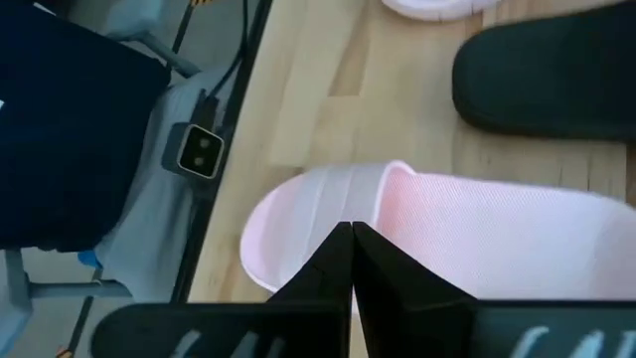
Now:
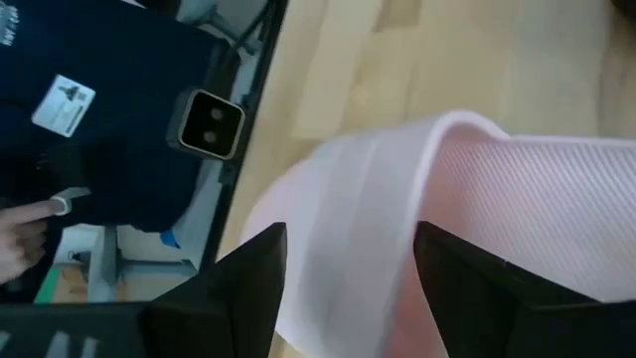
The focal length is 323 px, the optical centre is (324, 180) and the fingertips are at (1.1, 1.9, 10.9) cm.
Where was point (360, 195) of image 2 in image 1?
[341, 211]
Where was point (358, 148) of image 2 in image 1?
[339, 178]
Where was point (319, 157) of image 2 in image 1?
[309, 181]
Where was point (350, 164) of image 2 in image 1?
[335, 187]
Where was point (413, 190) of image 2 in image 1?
[375, 208]
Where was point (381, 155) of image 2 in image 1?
[355, 183]
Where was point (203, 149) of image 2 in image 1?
[194, 171]
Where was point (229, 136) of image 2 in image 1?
[212, 160]
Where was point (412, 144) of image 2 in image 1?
[373, 179]
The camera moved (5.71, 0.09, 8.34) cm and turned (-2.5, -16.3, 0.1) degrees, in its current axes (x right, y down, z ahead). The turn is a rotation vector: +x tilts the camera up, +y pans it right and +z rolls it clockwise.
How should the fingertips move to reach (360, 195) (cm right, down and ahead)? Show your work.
Same point in image 1: (341, 211)
Lens distortion: small
Without the rotation = (341, 211) rotated by (2.5, 16.3, -0.1) degrees = (437, 198)
Disparity in x = 437 - 360 = 77 px
Pixels from centre = 437 - 324 = 113 px
Depth = (focal length * move right - pixels from centre * move ahead) / disparity = (323 * 5.71 - 113 * 8.34) / 77 = (1844.33 - 942.42) / 77 = 901.91 / 77 = 11.7 cm
Right of the camera = (x - centre x) * depth / focal length = (360 - 324) * 11.7 / 323 = 1.3 cm
Down from the camera = (y - centre y) * depth / focal length = (195 - 180) * 11.7 / 323 = 0.5 cm
From the fingertips = (right, down, depth) - fingertips = (1.3, 0.5, 11.7) - (1.1, 1.9, 10.9) = (0.2, -1.4, 0.8) cm
Between the fingers? maybe
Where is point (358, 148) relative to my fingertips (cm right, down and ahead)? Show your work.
Same point in image 1: (339, 178)
Lens distortion: small
Without the rotation = (339, 178) rotated by (2.5, 16.3, -0.1) degrees = (435, 163)
Disparity in x = 435 - 358 = 77 px
Pixels from centre = 435 - 324 = 111 px
Depth = (focal length * move right - pixels from centre * move ahead) / disparity = (323 * 5.71 - 111 * 8.34) / 77 = (1844.33 - 925.74) / 77 = 918.59 / 77 = 11.9 cm
Right of the camera = (x - centre x) * depth / focal length = (358 - 324) * 11.9 / 323 = 1.3 cm
Down from the camera = (y - centre y) * depth / focal length = (148 - 180) * 11.9 / 323 = -1.2 cm
From the fingertips = (right, down, depth) - fingertips = (1.3, -1.2, 11.9) - (1.1, 1.9, 10.9) = (0.2, -3.1, 1.0) cm
Between the fingers? no
